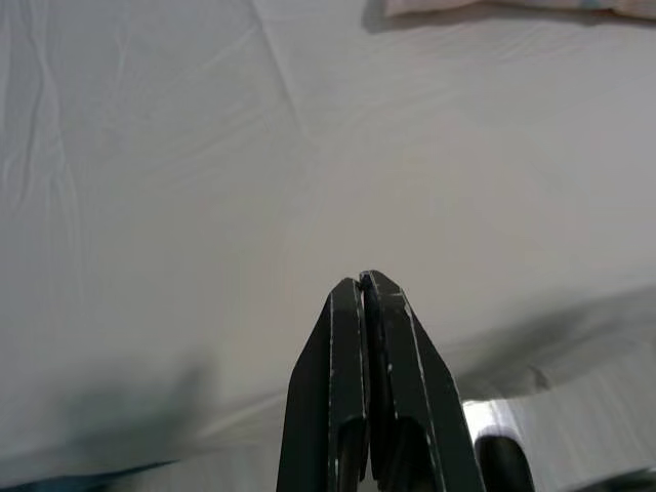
The actual distance between the spot at column 488, row 232 and the spot at column 294, row 252 is close to six inches.
The spot at column 359, row 108 lies at a distance from the spot at column 392, row 371 of about fourteen inches.
From the lens, the spot at column 392, row 371 is about three inches away.
Looking at the spot at column 488, row 232 and the spot at column 96, row 124, the one further back is the spot at column 96, row 124.
